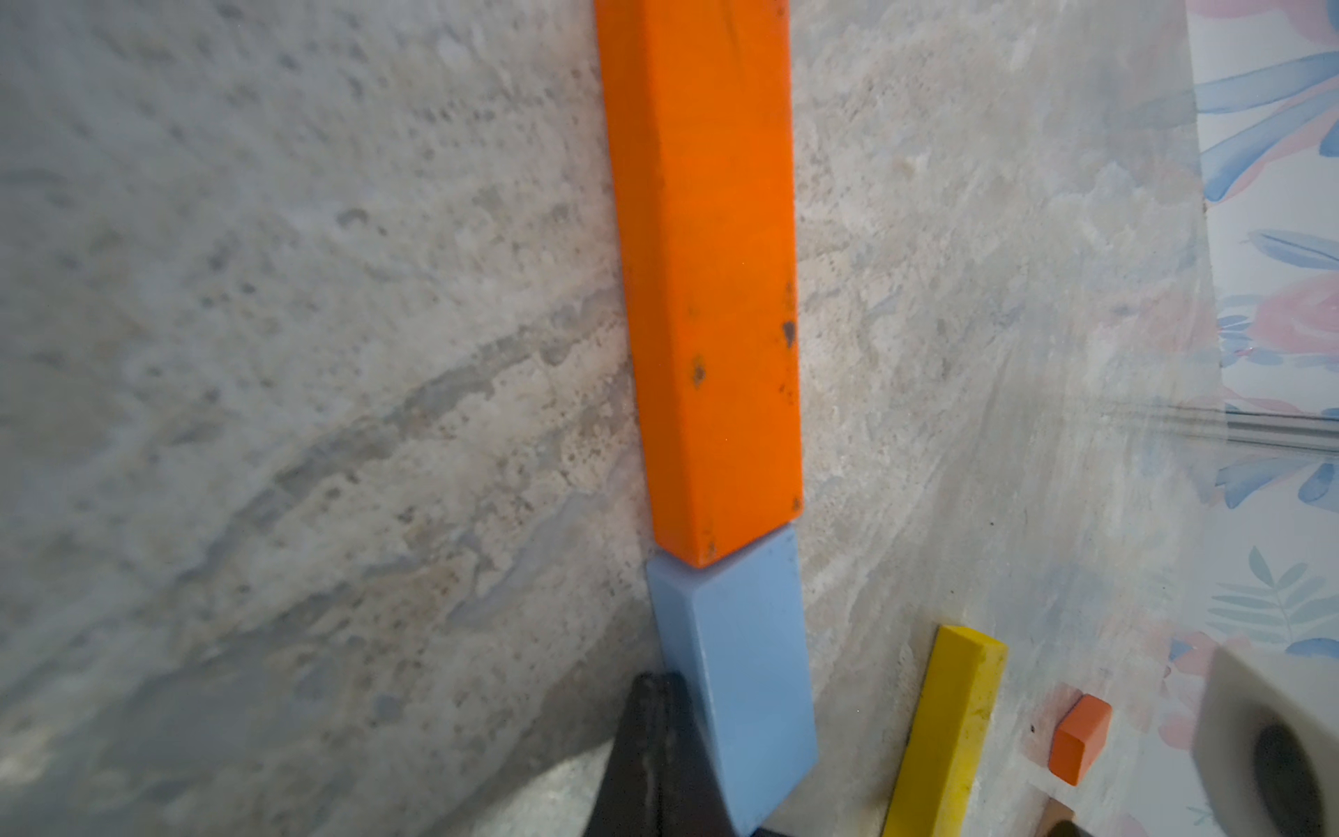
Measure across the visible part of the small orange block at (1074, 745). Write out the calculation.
True size ≈ 6.1 cm
Edge pixels: (1056, 776), (1103, 700)
Size in pixels = √((1103 − 1056)² + (776 − 700)²) = 89 px
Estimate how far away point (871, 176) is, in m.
0.116
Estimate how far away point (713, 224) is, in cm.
7.3
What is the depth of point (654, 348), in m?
0.077
